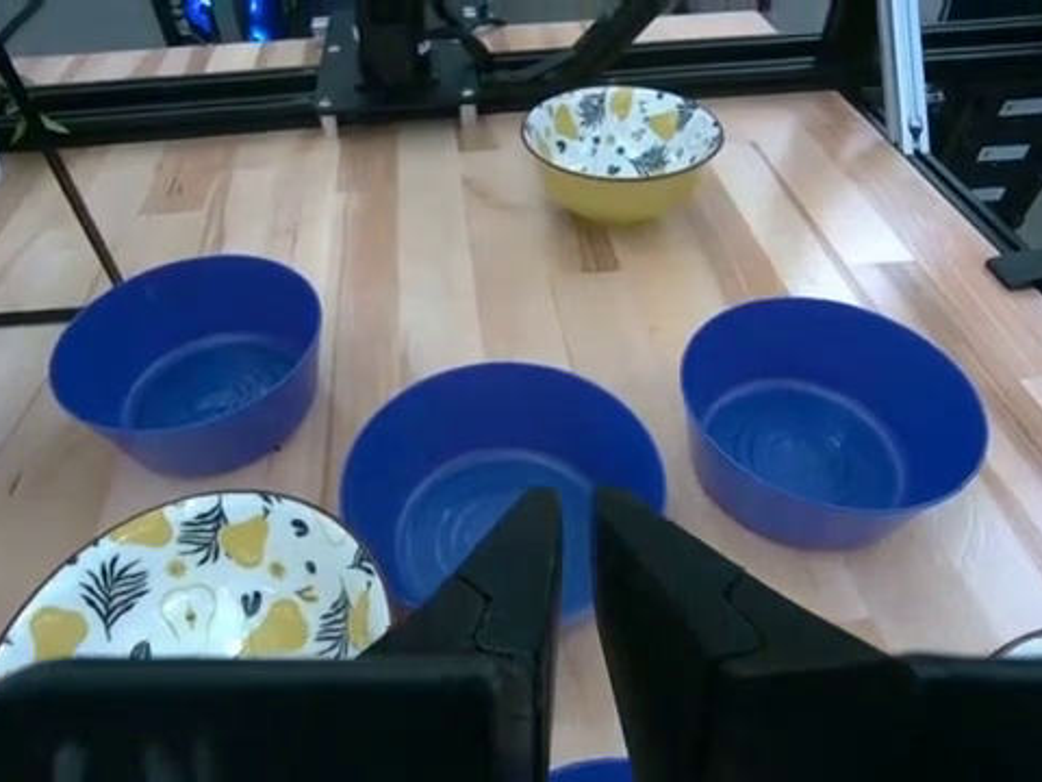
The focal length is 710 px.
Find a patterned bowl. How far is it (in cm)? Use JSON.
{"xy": [233, 574], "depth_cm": 26.5}
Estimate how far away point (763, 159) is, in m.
0.527
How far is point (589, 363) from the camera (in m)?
0.381
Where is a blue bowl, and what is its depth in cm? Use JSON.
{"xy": [836, 409], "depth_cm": 34.8}
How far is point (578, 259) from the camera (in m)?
0.445
